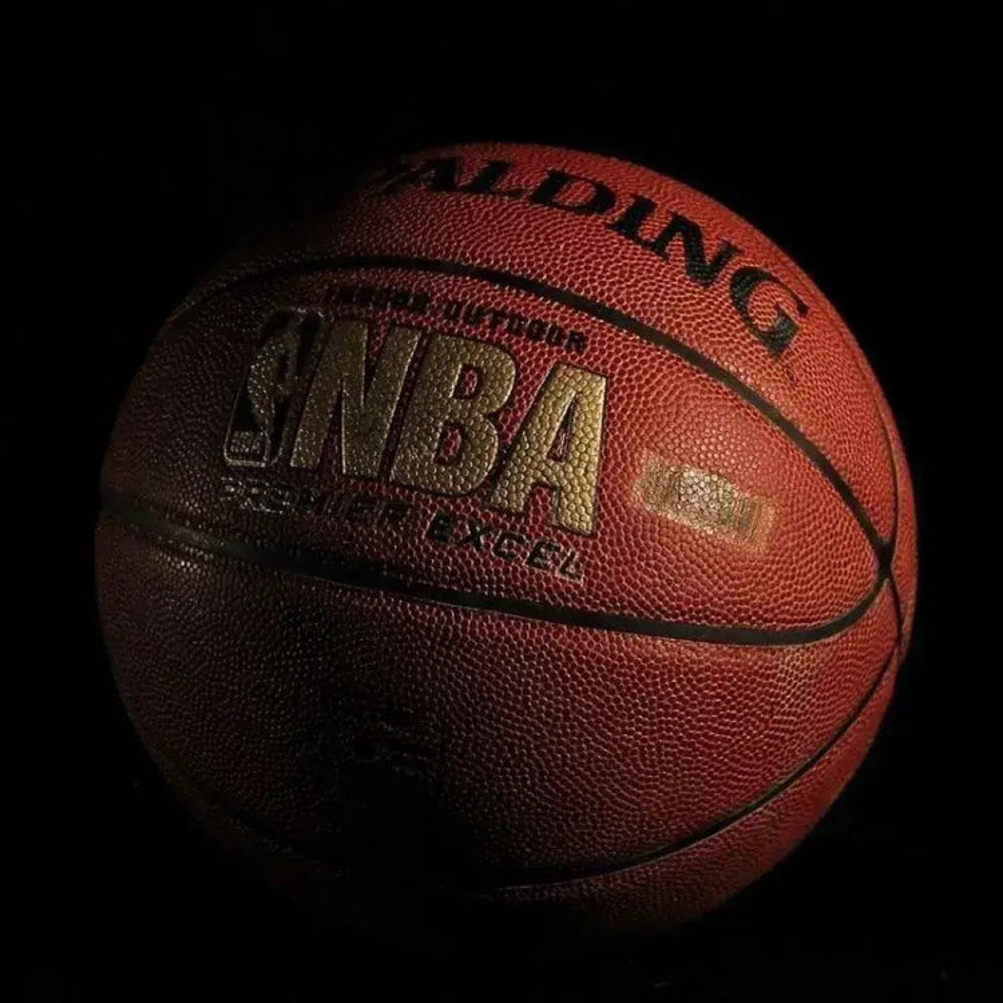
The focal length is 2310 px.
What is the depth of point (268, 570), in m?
0.674
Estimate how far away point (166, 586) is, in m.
0.696
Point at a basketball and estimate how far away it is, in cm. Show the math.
Position in the image: (504, 551)
Opposite edges: (96, 565), (912, 538)
Size in the image = sqrt((912 - 96)^2 + (565 - 538)^2) = 816 px
Actual size ≈ 24.1 cm
Distance from the camera = focal length * actual size / size in the image = 2310 * 24.1 / 816 = 68.2 cm
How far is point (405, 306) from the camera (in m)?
0.679
